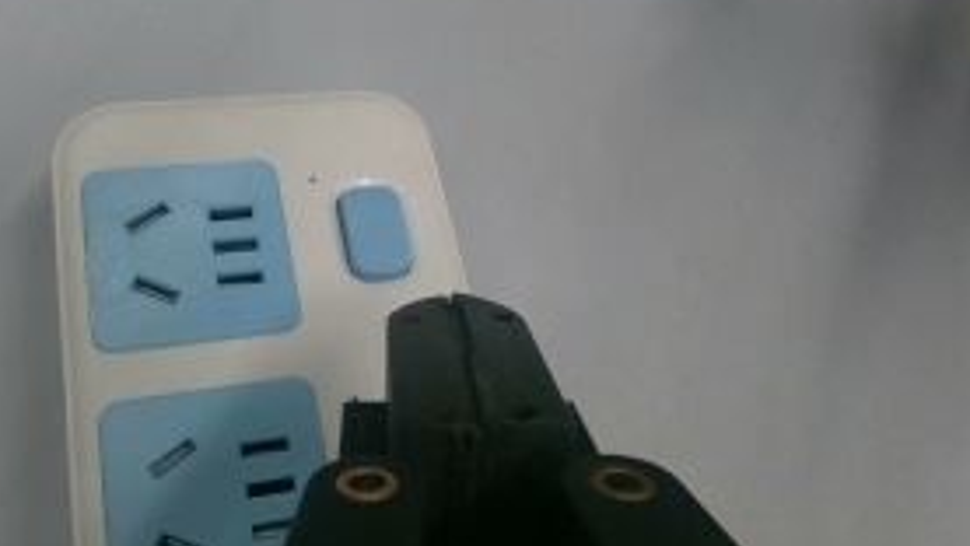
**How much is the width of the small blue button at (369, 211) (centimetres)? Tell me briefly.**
Measured across, the small blue button at (369, 211) comes to 1.2 cm.

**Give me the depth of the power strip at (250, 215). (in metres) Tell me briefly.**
The camera is separated from the power strip at (250, 215) by 0.137 m.

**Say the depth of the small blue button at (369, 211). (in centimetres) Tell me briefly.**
The distance from the camera to the small blue button at (369, 211) is 14.1 cm.

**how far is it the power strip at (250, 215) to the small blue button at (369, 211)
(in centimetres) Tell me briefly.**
Straight-line distance, the power strip at (250, 215) to the small blue button at (369, 211): 2.2 cm.

